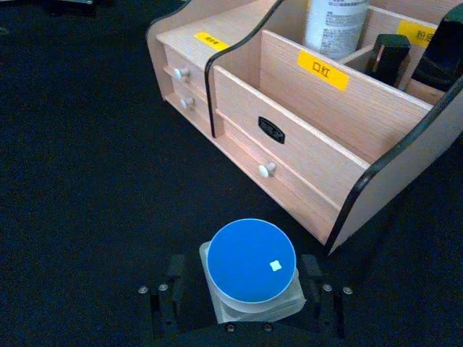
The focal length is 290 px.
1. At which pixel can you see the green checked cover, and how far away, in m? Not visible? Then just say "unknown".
unknown
2. How wide is the blue-lidded white jar where the fingers would close on it? Give it in m. Not visible? Then just say "unknown".
0.052 metres
